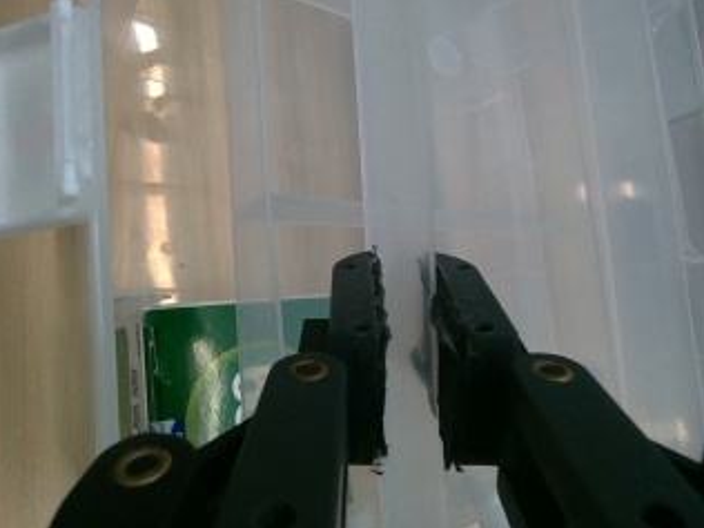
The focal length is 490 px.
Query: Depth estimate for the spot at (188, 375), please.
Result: Approx. 170 millimetres.
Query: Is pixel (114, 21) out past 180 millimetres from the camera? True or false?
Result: True.
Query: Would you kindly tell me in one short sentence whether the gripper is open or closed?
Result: The gripper is slightly open, with a narrow gap between its jaws.
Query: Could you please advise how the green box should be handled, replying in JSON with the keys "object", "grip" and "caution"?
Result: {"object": "green box", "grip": "hold it gently by two opposite sides", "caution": "avoid squeezing hard enough to dent it, and move the clear plastic out of the way first"}
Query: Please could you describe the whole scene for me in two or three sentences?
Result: Two black gripper fingers reach into view over clear, see-through plastic with walls and dividers. A green box sits at the lower left, partly behind the plastic. A light wood-coloured surface lies underneath.
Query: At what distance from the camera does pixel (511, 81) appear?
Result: Approx. 215 millimetres.
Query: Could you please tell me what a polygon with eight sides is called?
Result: An octagon.
